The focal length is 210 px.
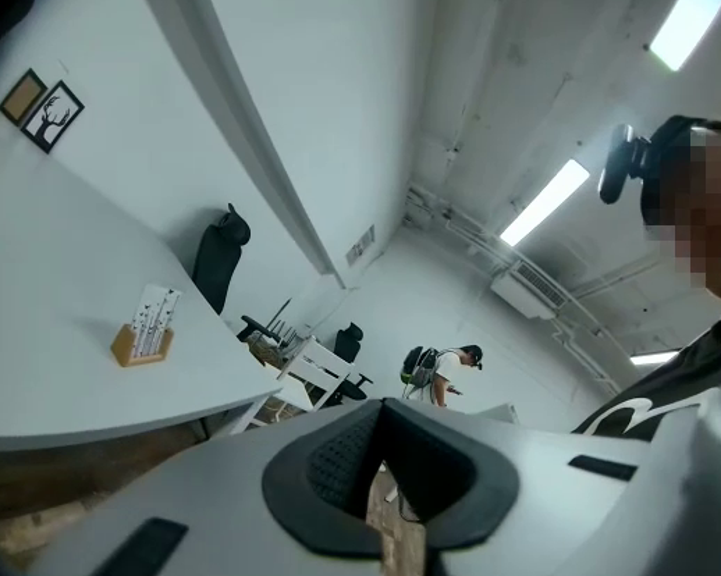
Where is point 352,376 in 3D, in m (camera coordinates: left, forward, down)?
(0.114, 2.637, 1.165)

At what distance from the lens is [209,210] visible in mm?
997

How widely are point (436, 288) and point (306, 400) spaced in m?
2.295

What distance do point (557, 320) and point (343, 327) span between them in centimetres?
312.5

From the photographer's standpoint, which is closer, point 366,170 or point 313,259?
point 366,170

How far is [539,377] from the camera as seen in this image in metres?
2.341

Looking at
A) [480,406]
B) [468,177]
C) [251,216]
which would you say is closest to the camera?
[251,216]

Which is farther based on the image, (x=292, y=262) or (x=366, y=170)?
(x=292, y=262)

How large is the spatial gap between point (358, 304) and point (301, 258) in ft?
3.986

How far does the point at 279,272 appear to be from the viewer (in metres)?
1.796

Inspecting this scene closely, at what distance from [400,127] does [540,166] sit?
4.296 ft

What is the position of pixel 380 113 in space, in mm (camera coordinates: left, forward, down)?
(-122, 1323, -1298)

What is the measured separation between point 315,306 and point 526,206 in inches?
102.60

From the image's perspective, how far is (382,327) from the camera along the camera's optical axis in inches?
110.34

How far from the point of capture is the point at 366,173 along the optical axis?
1.706m

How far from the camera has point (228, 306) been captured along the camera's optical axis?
1.505 metres

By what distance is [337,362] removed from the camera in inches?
46.62

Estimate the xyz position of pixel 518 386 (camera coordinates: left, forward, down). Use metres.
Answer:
(-2.263, 2.353, 1.401)

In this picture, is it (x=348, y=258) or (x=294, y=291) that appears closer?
(x=294, y=291)

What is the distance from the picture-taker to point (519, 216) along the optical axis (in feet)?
5.103

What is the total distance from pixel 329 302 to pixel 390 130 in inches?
84.81

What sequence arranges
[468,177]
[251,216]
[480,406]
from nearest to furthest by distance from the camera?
[251,216] → [468,177] → [480,406]

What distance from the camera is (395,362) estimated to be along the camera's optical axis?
8.685 ft
